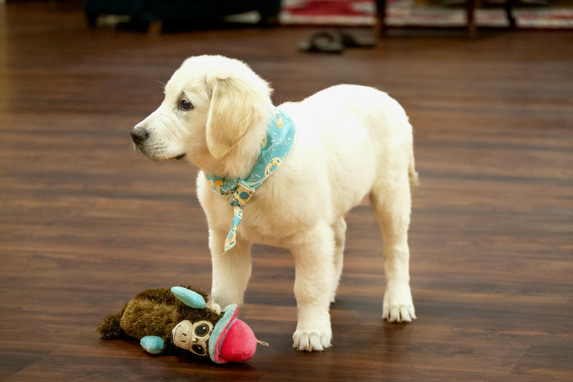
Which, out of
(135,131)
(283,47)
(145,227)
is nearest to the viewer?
(135,131)

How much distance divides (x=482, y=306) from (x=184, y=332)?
1.21 metres

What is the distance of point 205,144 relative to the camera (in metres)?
3.95

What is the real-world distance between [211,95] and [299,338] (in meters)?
0.82

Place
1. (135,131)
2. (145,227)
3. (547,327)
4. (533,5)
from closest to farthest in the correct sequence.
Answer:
1. (135,131)
2. (547,327)
3. (145,227)
4. (533,5)

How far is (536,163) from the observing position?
310 inches

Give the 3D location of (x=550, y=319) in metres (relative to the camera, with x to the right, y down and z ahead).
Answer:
(0.83, 0.40, 4.62)

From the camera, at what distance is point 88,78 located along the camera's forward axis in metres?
12.4

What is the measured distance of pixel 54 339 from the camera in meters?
4.39

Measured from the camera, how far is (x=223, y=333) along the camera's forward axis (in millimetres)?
3992

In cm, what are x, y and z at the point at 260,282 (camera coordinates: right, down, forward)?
(-9, 32, 522)

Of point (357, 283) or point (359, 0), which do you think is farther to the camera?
point (359, 0)

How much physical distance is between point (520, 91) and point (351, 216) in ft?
16.1

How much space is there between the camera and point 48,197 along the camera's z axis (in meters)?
6.98

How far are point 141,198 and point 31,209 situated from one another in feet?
1.86

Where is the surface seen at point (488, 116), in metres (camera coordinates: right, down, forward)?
(1.35, -0.50, 9.91)

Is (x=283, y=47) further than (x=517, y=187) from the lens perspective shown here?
Yes

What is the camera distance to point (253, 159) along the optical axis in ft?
13.0

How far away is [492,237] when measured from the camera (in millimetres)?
6008

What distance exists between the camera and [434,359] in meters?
4.17

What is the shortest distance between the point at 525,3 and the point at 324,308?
1574cm

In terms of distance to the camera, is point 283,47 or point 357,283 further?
point 283,47

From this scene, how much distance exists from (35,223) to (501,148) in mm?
3197
